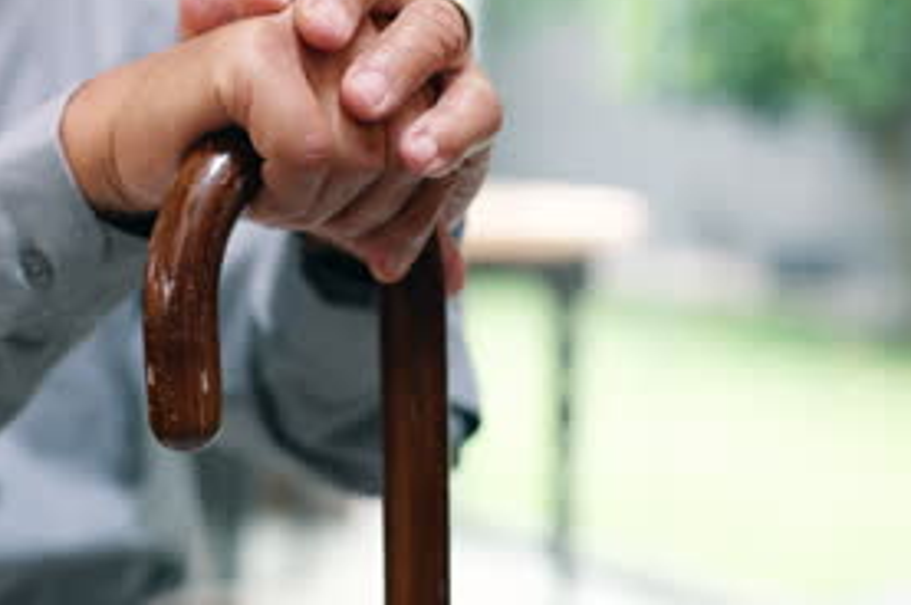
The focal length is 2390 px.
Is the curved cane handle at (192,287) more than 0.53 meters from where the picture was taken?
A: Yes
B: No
A: Yes
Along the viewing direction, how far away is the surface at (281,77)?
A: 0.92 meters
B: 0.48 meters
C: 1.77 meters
A: 0.92 meters
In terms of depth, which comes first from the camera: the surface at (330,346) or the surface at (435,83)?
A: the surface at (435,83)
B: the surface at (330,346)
A: the surface at (435,83)
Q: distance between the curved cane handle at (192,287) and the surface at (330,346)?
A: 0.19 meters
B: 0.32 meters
B: 0.32 meters
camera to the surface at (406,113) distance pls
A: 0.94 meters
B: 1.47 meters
A: 0.94 meters
